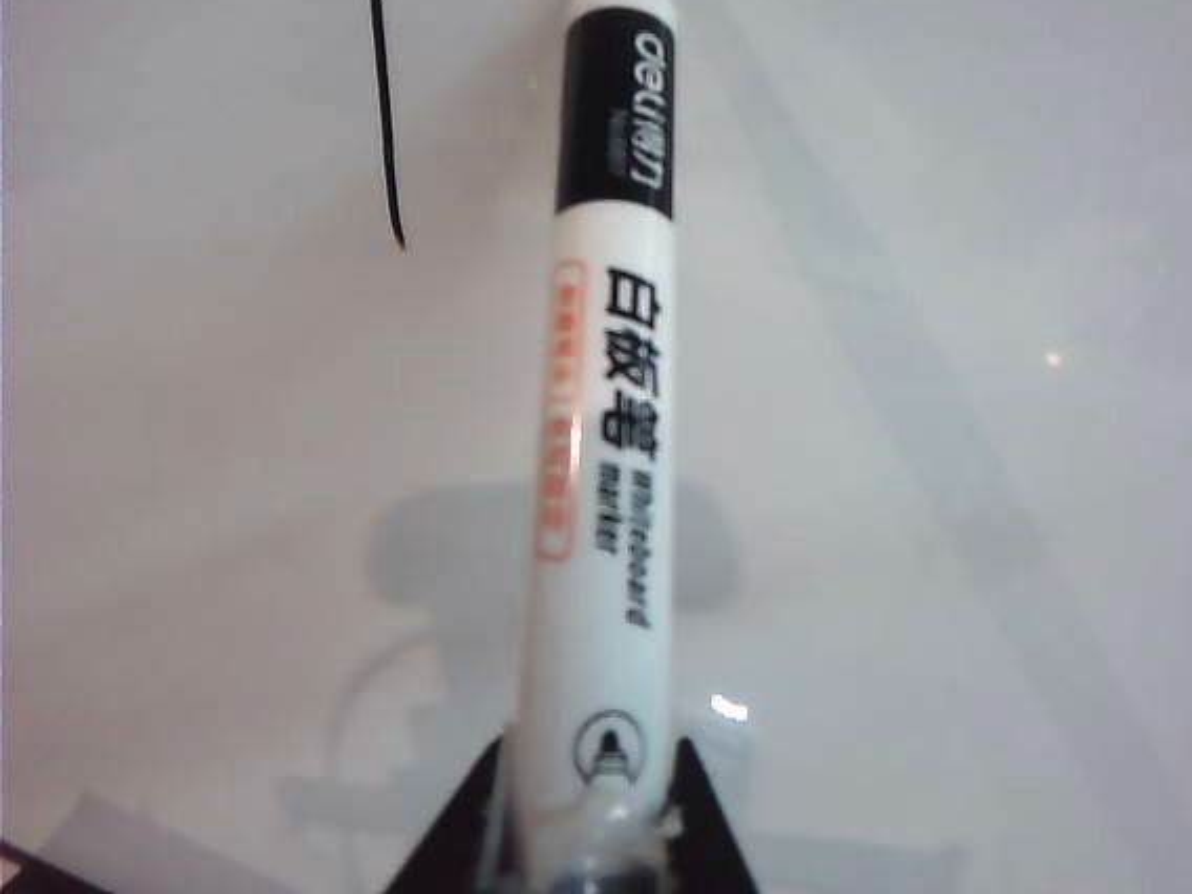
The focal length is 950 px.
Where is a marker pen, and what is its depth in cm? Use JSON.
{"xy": [594, 725], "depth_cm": 9.2}
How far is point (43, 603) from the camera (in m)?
0.32
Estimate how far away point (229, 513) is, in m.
0.26
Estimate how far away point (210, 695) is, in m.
0.31
